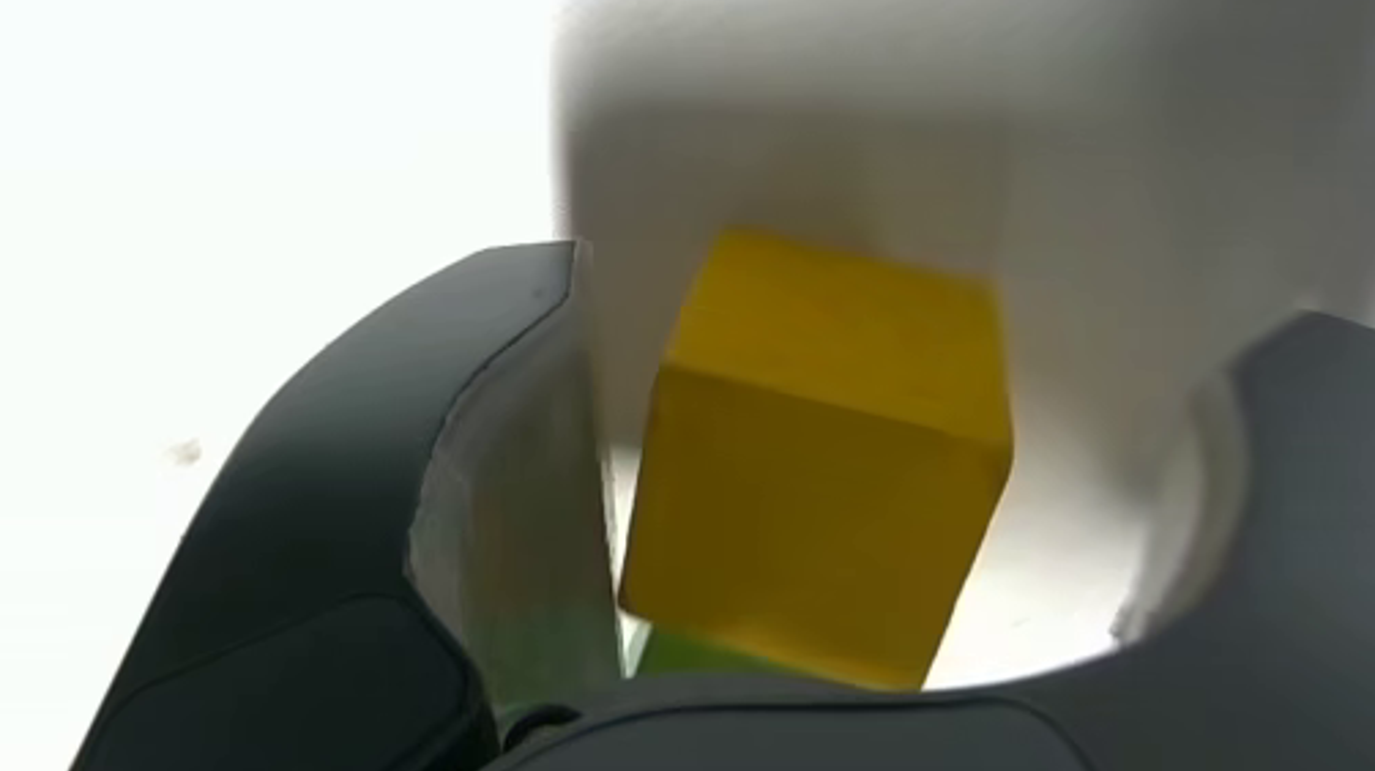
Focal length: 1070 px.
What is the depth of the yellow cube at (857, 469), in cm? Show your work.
Real size ≈ 3.7 cm
Edges: (649, 424), (996, 500)
Size in the image = √((996 - 649)² + (500 - 424)²) = 355 px
Distance = focal length × real size / size in the image = 1070 × 3.7 / 355 = 11.2 cm
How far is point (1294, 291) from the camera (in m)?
0.135
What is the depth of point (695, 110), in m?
0.146
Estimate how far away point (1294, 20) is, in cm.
12.1
